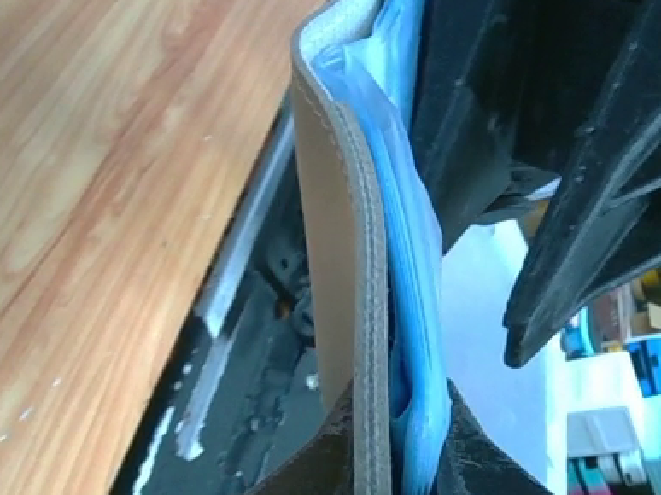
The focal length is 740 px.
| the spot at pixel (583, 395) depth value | 371.7 centimeters |
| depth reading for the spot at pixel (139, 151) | 33.4 centimeters |
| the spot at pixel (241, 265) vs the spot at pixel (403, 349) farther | the spot at pixel (241, 265) |
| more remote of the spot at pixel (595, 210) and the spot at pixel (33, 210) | the spot at pixel (33, 210) |
